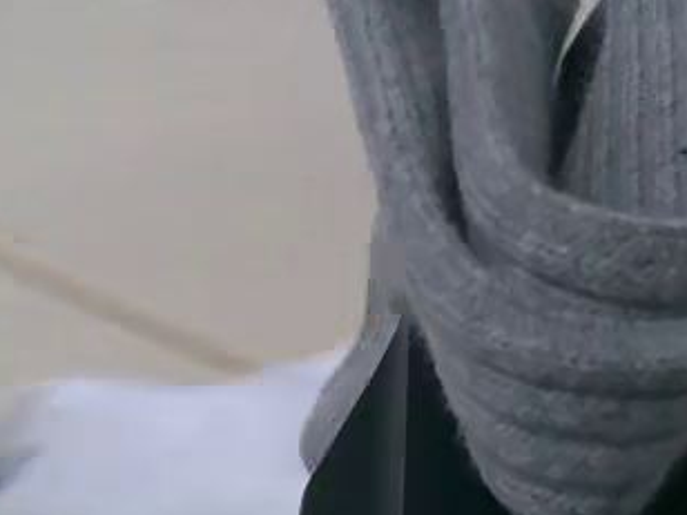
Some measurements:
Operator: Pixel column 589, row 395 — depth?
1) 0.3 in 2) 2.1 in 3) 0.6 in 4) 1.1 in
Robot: 2
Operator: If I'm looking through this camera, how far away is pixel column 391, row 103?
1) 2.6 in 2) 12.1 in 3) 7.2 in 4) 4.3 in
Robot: 1
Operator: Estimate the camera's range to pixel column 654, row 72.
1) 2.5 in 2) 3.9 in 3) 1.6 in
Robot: 1
